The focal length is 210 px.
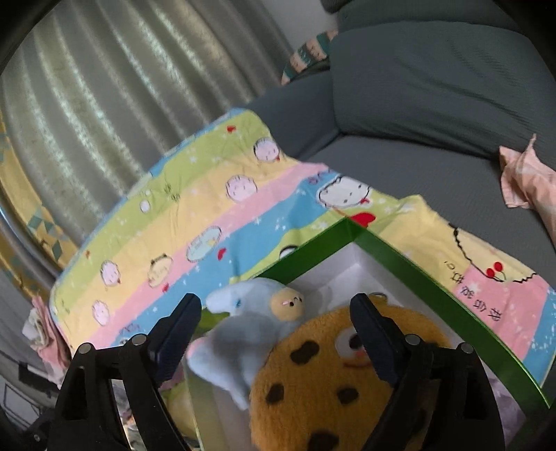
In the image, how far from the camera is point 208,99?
817 millimetres

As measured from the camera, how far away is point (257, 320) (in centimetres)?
13.8

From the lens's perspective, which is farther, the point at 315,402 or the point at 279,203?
the point at 279,203

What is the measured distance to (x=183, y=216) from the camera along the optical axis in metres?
0.514

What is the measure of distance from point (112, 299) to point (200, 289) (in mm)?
373

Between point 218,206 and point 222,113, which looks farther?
point 222,113

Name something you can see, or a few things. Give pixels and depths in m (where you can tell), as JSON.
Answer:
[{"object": "orange cookie plush", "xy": [334, 378], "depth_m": 0.093}, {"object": "blanket", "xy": [195, 222], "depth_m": 0.516}, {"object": "pink cloth", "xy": [525, 180]}, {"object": "green box", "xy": [398, 265], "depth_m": 0.155}, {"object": "grey sofa", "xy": [417, 163], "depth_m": 0.345}, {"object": "pale blue plush", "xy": [243, 333], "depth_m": 0.131}]

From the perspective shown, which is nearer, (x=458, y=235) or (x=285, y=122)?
(x=458, y=235)

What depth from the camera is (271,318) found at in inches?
5.56

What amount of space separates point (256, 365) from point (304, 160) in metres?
0.558

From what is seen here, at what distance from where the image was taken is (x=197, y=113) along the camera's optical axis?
2.655 feet

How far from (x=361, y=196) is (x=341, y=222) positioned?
171mm

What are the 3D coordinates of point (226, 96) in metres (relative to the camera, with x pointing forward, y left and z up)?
(0.855, 0.241, 0.679)

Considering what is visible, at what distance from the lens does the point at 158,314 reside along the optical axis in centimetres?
35.8

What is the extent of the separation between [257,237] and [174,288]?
7.97 inches

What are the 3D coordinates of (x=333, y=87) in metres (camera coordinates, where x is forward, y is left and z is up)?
(0.523, -0.175, 0.458)

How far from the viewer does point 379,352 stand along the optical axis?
7.0 centimetres

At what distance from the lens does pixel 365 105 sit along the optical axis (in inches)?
17.62
